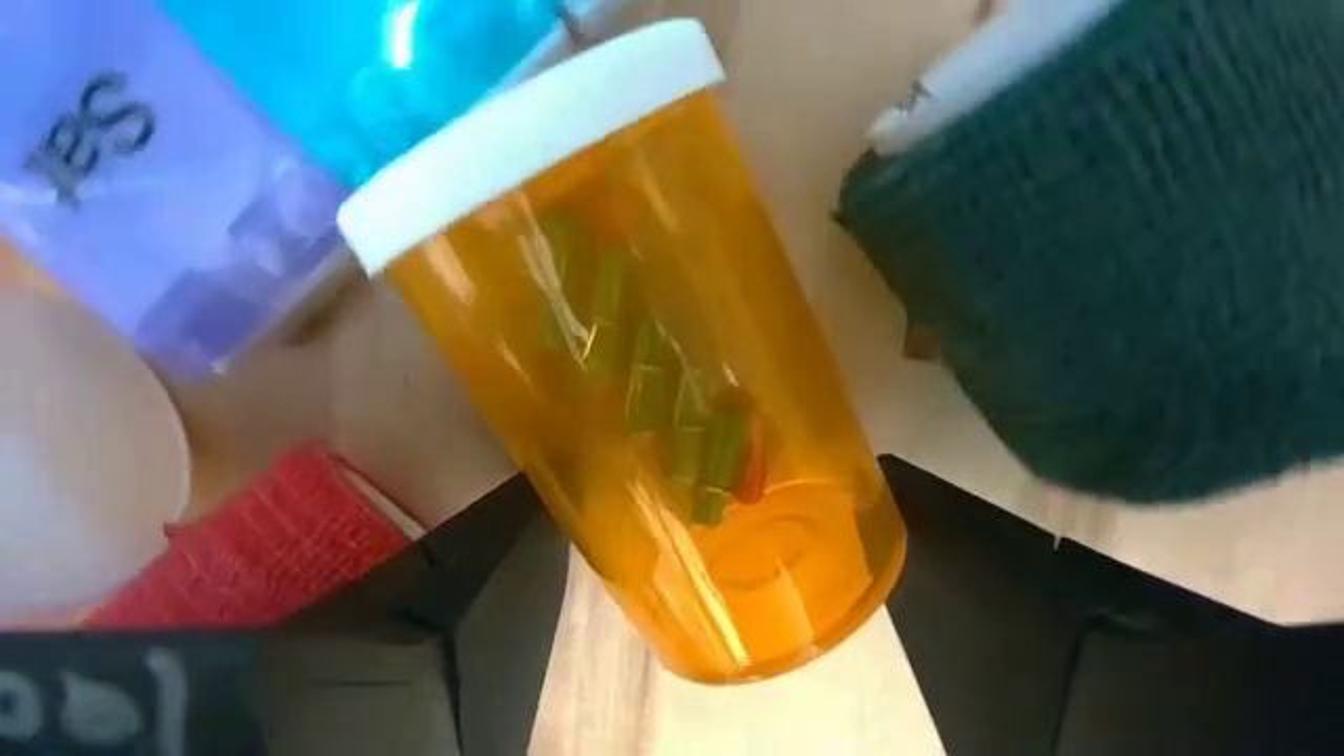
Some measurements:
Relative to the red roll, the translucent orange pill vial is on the right in the image.
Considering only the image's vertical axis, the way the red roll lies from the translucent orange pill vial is down.
